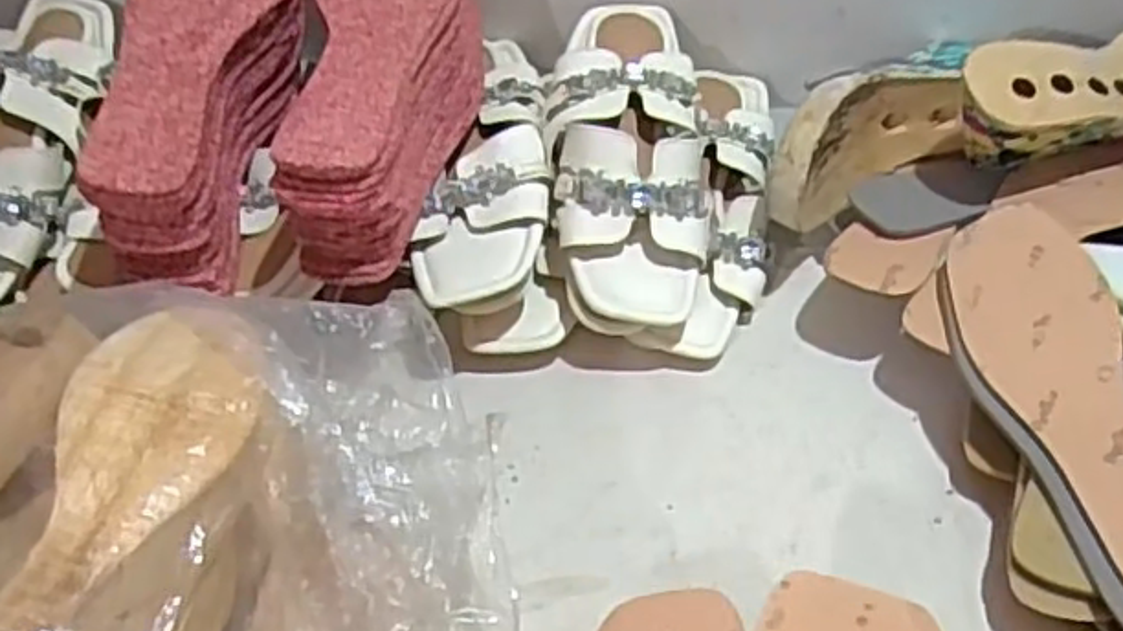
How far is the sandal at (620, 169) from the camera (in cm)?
69.0
